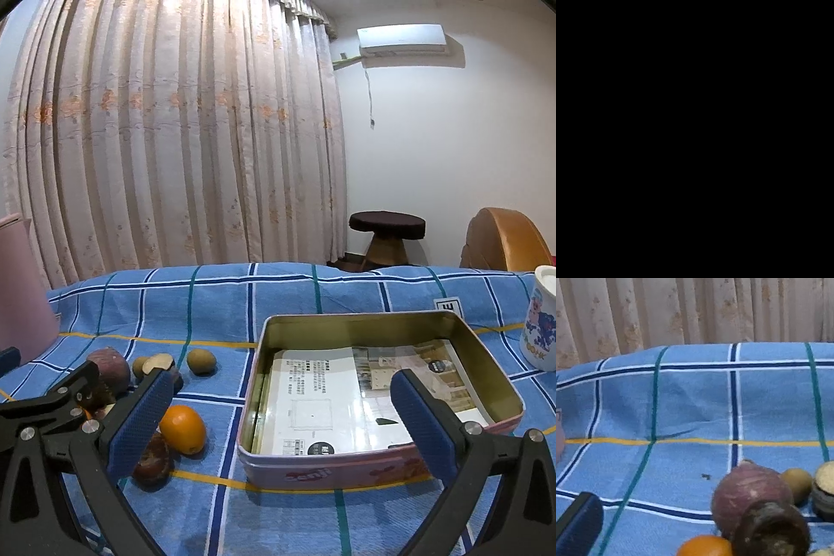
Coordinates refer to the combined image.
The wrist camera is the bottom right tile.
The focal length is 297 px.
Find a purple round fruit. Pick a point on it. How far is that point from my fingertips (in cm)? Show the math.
Where the fingertips would meet: pixel (724, 486), depth ≈ 13.1 cm
Purple round fruit: pixel (748, 498), depth ≈ 15.4 cm
Forward = object depth - fingertip depth = 15.4 - 13.1 = 2.3 cm
Right of the fingertips ≈ 1.3 cm
Down from the fingertips ≈ 1.3 cm
Total distance = sqrt(forward^2 + right^2 + down^2) = sqrt(2.3^2 + 1.3^2 + 1.3^2) = 2.9 cm
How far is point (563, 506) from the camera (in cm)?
20.7
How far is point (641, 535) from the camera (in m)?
0.183
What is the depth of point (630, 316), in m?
0.991
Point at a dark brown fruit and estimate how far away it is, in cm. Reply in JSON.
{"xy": [770, 539], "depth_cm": 13.0}
